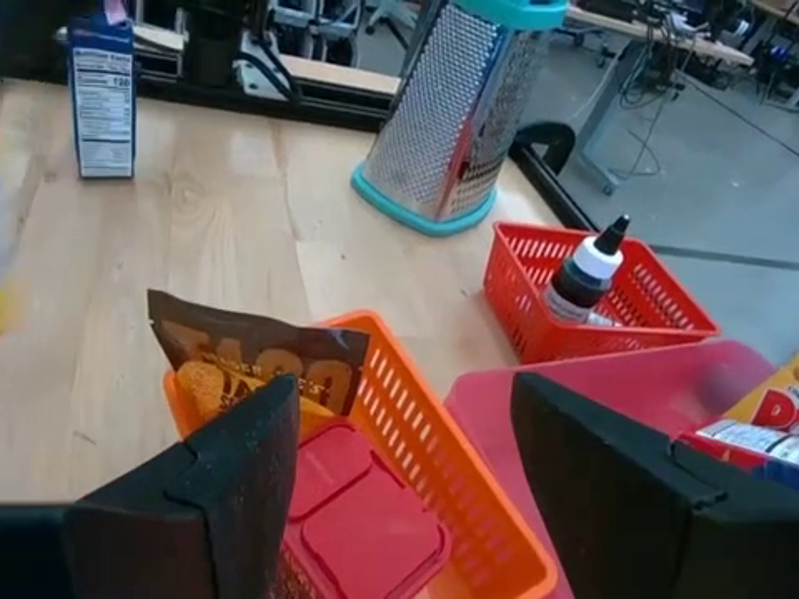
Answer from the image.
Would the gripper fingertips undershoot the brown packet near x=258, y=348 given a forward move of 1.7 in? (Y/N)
Y
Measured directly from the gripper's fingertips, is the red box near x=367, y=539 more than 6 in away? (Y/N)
N
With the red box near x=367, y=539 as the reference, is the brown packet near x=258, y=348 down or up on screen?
Up
